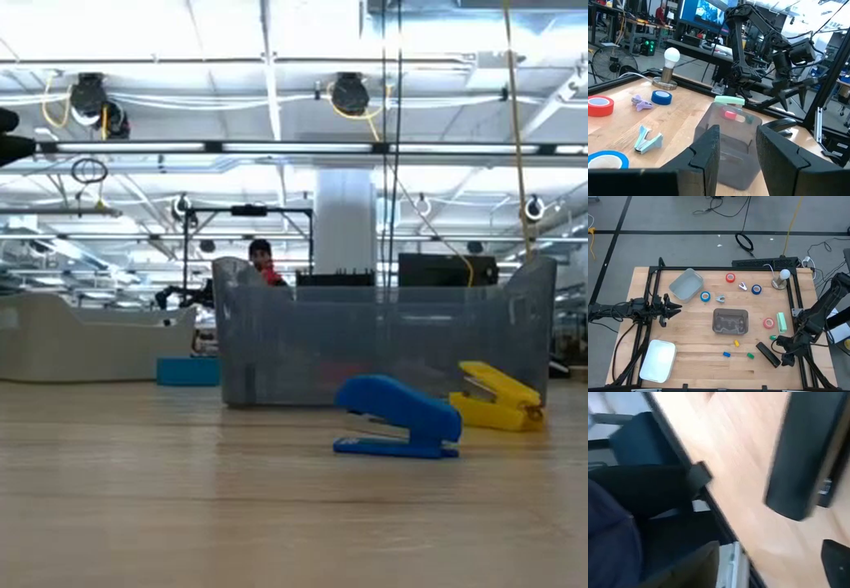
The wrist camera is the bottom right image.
**Question:** How far must the fingertips go to be at the black stapler located at (814, 451)?
a. 10.7cm b. 3.1cm c. 1.6cm d. 5.7cm
**Answer:** d.

